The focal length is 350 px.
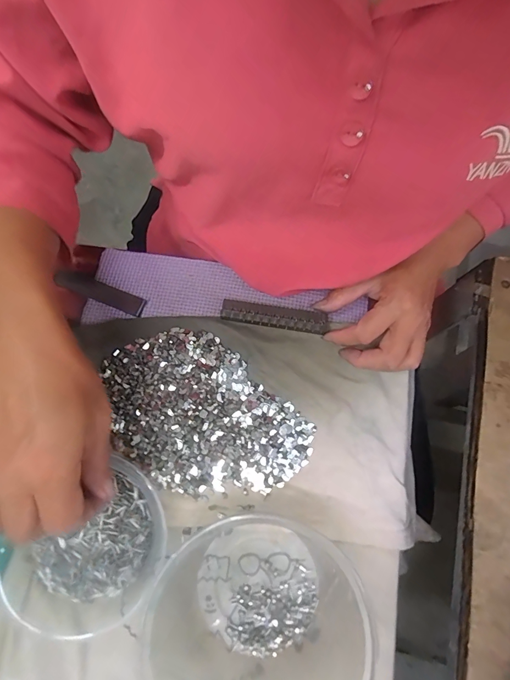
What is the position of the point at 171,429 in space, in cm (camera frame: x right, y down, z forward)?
(-7.0, 7.5, 29.8)

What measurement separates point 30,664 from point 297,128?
412mm

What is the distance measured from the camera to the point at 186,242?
0.364m

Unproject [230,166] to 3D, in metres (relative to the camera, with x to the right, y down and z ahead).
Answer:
(-0.016, -0.113, 0.230)

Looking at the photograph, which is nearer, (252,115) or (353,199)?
(252,115)

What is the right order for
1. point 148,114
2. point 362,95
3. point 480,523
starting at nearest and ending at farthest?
1. point 362,95
2. point 148,114
3. point 480,523

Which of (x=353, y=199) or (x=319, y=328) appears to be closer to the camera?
(x=353, y=199)

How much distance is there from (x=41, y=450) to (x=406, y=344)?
263 mm

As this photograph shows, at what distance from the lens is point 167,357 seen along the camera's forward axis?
31.7cm

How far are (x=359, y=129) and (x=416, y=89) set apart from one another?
3.1cm

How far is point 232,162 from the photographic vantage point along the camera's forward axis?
22.6 cm

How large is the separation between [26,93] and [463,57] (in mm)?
255

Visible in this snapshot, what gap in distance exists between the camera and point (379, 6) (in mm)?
151

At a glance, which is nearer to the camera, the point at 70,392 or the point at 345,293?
the point at 70,392

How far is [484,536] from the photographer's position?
26.3 centimetres

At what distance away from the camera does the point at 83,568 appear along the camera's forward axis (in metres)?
0.268

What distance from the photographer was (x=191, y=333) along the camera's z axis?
1.082ft

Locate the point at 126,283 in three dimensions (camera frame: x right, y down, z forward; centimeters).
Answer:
(-12.7, -5.6, 34.9)

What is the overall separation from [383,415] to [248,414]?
121 mm

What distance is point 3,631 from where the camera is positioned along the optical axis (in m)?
0.267

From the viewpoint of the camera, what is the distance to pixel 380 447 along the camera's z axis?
305 mm

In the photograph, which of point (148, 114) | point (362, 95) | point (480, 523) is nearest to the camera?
point (362, 95)

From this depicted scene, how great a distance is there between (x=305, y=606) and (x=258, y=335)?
0.224m
